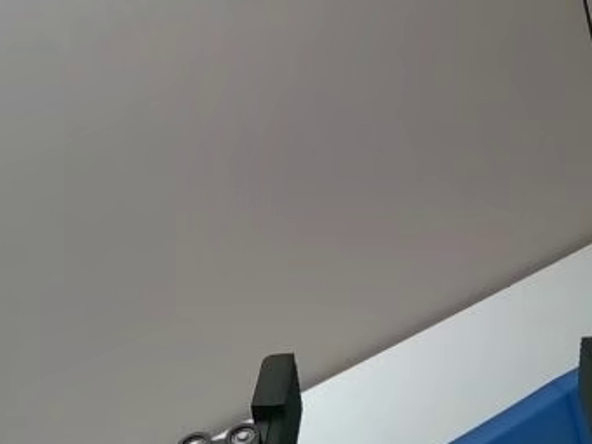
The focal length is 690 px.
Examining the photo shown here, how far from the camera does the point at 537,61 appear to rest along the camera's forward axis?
1.895 ft

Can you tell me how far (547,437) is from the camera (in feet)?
1.248

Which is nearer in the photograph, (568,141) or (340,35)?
(340,35)

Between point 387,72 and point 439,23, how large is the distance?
0.061m

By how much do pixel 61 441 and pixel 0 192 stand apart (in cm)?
19.4

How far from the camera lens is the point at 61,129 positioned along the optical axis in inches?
19.64

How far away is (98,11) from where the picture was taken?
1.582 ft

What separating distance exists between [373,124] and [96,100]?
209 mm

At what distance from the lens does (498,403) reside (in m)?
0.497

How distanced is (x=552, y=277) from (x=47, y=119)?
43.6 cm

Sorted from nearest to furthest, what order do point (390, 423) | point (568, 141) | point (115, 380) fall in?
point (390, 423) → point (115, 380) → point (568, 141)

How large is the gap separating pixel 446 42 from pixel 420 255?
7.29 inches

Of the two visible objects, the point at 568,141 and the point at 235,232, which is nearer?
the point at 235,232

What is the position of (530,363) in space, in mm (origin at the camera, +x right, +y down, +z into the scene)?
(179, 108, 521)

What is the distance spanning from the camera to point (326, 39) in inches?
20.70

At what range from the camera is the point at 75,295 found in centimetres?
53.4

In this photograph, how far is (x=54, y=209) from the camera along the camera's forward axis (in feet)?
1.685

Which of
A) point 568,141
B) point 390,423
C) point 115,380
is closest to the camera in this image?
point 390,423

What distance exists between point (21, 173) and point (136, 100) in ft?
0.296

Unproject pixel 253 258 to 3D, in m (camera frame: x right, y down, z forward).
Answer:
(-0.032, 0.027, 0.561)

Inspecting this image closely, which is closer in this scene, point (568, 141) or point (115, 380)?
point (115, 380)

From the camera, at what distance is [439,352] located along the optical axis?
0.575 meters

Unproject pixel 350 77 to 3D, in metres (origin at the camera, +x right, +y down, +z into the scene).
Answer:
(0.044, -0.115, 0.539)
